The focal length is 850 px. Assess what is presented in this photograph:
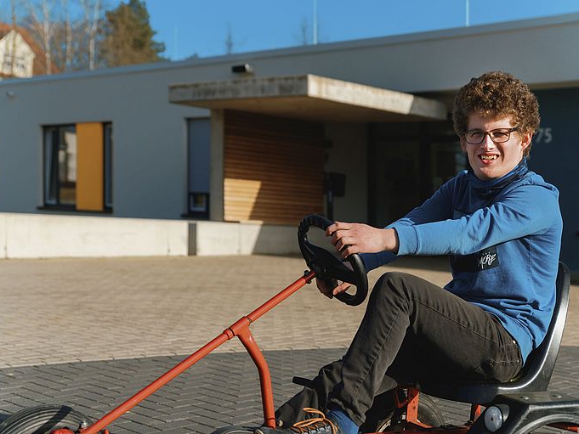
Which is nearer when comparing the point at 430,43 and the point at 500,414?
the point at 500,414

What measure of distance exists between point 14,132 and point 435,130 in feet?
40.4

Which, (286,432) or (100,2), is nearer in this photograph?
(286,432)

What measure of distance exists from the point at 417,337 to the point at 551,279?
59 cm

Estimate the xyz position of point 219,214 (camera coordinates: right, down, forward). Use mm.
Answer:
(-1384, -51, 16907)

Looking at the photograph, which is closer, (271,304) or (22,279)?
(271,304)

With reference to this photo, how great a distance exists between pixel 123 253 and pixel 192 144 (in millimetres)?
5502

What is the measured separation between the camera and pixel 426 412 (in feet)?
11.8

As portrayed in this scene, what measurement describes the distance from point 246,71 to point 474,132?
15.8 meters

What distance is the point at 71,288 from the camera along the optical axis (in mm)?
10564

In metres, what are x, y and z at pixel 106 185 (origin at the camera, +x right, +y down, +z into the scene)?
(-4.78, -0.82, 22.28)

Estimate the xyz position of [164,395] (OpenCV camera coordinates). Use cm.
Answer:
(-75, 107, 509)

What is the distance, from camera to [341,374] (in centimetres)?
291

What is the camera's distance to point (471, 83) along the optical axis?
10.7 ft

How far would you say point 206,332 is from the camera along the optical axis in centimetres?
745

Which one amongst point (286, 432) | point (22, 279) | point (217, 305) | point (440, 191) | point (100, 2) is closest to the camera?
point (286, 432)

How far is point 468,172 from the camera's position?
3.44 meters

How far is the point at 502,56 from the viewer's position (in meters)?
15.8

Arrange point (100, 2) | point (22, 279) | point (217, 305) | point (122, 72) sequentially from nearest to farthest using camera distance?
point (217, 305)
point (22, 279)
point (122, 72)
point (100, 2)

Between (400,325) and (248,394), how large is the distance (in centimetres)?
239

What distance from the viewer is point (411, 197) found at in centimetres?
1911

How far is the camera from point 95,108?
22127 millimetres

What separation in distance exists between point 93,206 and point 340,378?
2017cm
